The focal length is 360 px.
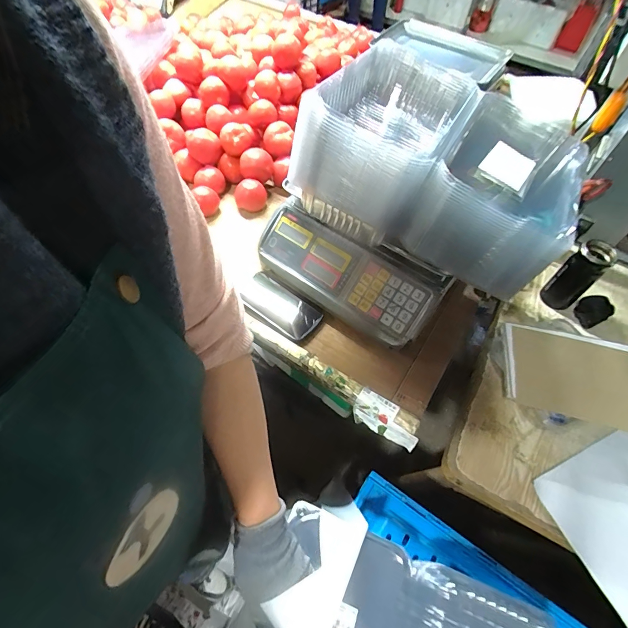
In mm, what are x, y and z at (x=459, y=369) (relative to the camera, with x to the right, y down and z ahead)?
(506, 193, 1269)

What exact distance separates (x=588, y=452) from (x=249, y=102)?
3.159 feet

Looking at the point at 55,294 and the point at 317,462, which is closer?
the point at 55,294

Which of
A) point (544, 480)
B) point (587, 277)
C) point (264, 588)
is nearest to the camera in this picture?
point (264, 588)

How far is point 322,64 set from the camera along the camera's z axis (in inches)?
37.13

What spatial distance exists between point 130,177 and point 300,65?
88.3cm

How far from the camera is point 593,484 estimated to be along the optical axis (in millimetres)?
567

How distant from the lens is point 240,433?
1.282 feet

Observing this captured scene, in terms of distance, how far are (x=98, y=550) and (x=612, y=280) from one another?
0.985 meters

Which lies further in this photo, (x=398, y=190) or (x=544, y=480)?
(x=544, y=480)

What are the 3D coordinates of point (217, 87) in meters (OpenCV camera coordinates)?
(-0.220, -0.519, 0.830)

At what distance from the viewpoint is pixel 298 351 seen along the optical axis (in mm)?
580

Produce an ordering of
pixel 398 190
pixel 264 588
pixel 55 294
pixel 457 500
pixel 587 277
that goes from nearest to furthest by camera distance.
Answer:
pixel 55 294 < pixel 264 588 < pixel 398 190 < pixel 587 277 < pixel 457 500

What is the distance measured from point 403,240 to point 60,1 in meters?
0.449

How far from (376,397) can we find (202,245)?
36.8cm

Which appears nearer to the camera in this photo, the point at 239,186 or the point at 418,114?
the point at 418,114

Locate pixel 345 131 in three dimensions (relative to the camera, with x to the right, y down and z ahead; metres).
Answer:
(0.038, -0.223, 0.443)

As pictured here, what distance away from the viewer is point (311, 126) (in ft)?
1.529

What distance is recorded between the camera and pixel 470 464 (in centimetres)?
57.6

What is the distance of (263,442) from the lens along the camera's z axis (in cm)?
40.6

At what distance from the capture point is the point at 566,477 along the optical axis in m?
0.566

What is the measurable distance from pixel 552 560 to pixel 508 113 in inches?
46.17

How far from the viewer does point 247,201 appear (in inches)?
31.29
